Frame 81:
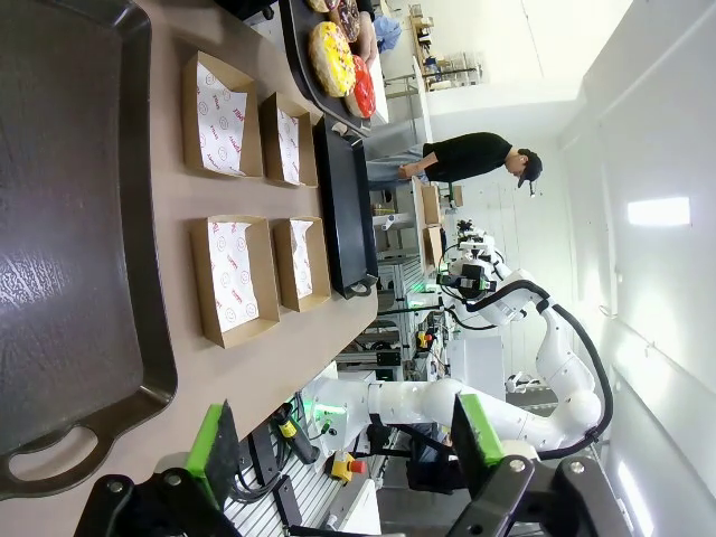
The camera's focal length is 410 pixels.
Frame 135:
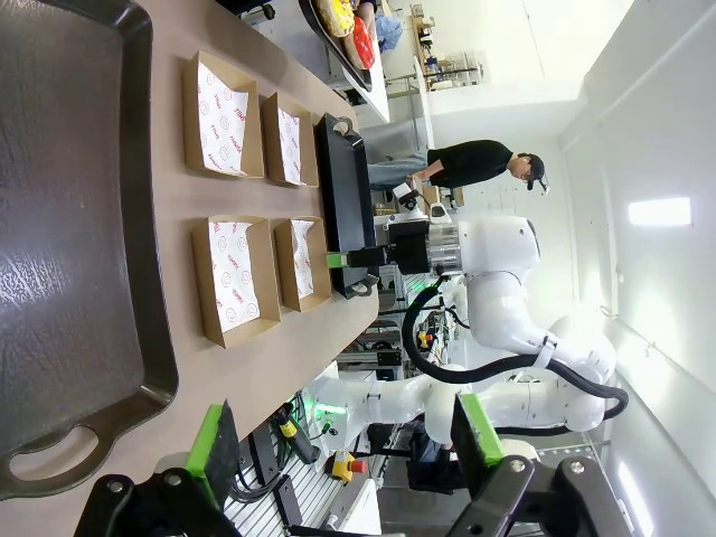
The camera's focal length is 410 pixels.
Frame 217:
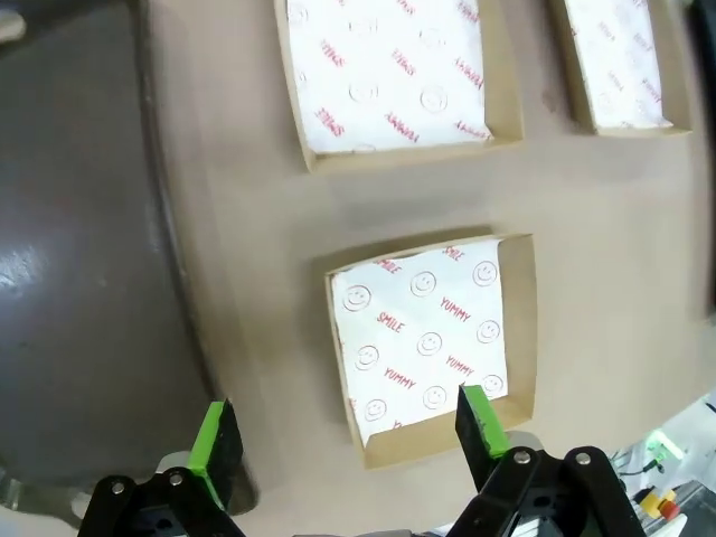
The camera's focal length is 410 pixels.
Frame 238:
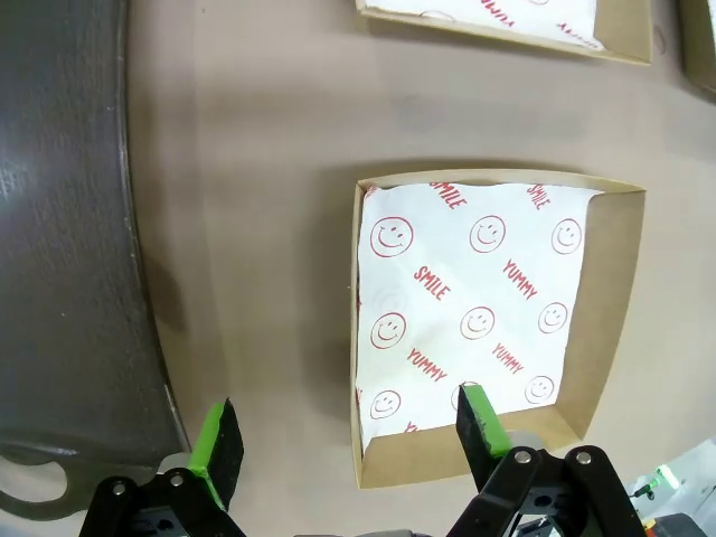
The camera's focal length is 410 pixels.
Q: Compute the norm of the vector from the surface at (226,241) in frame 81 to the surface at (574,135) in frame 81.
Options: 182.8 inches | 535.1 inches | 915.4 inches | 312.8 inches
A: 182.8 inches
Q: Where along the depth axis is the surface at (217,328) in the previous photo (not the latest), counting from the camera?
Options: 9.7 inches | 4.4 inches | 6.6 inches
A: 9.7 inches
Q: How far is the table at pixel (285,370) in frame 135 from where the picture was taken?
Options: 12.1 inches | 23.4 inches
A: 23.4 inches
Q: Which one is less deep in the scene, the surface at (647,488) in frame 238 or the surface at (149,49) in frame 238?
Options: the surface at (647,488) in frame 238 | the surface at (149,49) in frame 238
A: the surface at (149,49) in frame 238
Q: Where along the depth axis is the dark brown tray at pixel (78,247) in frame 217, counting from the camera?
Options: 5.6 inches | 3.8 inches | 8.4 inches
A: 8.4 inches
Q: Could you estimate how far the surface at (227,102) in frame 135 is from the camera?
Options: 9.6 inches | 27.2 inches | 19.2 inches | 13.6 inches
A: 19.2 inches
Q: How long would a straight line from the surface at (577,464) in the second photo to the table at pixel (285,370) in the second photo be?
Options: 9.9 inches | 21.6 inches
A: 21.6 inches
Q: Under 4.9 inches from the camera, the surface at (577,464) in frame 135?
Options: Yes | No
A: Yes
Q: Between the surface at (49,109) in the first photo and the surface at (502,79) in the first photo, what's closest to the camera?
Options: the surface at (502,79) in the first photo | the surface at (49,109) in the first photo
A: the surface at (49,109) in the first photo
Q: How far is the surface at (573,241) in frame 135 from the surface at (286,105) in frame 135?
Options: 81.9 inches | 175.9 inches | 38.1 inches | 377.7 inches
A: 175.9 inches
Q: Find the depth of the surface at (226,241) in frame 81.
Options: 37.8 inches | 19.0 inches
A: 19.0 inches
